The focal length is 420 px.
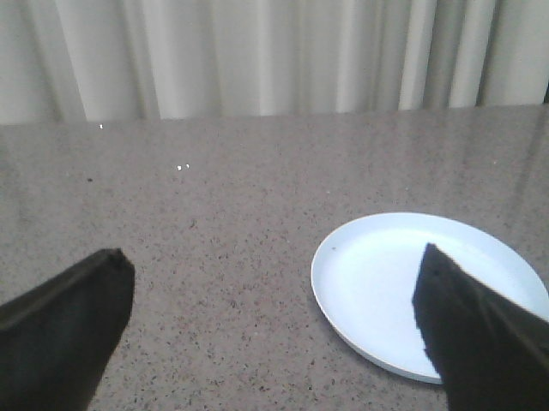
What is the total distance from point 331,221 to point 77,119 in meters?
0.52

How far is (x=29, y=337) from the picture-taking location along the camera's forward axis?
0.227 feet

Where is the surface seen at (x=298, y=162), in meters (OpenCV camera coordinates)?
(0.031, -0.033, 0.572)

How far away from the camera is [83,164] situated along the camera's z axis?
1.932 ft

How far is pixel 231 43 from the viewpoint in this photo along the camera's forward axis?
2.214 feet

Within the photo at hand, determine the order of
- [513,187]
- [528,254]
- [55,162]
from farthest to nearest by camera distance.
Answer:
[55,162] > [513,187] > [528,254]

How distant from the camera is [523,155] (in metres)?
0.56

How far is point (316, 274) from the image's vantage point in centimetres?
36.7

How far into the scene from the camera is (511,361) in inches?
2.78

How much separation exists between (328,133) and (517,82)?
34.1 centimetres

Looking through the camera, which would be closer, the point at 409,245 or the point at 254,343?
the point at 254,343

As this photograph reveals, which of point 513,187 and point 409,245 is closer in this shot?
point 409,245

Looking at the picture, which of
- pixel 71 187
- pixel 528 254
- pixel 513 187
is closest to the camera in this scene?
pixel 528 254

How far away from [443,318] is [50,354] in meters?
0.08

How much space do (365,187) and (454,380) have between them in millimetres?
432

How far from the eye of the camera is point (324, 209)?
474 mm

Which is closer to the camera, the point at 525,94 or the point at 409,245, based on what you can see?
the point at 409,245

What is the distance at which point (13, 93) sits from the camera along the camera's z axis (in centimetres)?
70.7

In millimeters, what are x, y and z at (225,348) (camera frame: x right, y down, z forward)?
(-38, 123, 322)

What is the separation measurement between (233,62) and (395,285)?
465mm

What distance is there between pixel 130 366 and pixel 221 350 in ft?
0.22

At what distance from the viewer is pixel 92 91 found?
0.70 metres

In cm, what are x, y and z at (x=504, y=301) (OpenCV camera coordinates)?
(4.3, 2.2, 7.9)
